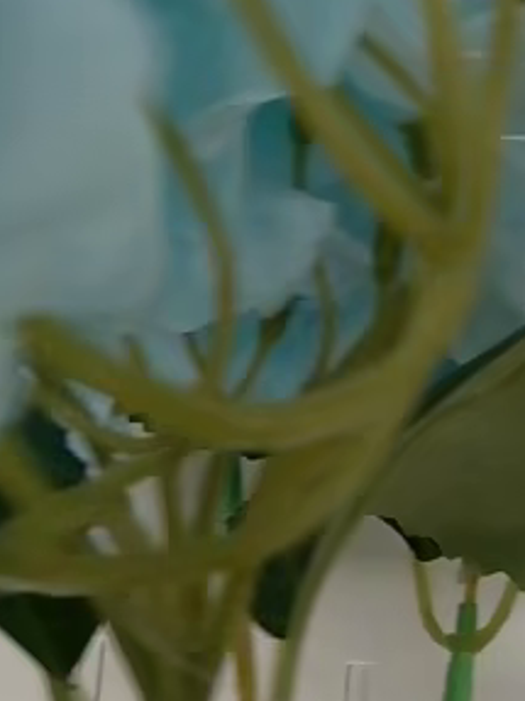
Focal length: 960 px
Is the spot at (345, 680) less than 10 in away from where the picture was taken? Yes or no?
Yes.
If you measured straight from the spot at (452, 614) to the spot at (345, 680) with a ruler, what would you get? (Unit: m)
Approx. 0.029 m.
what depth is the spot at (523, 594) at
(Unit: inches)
Approx. 8.7 in.
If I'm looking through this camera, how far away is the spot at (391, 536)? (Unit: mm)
Approx. 223 mm.
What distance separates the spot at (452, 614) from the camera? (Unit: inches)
Approx. 8.7 in.
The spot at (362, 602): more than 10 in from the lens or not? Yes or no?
No.
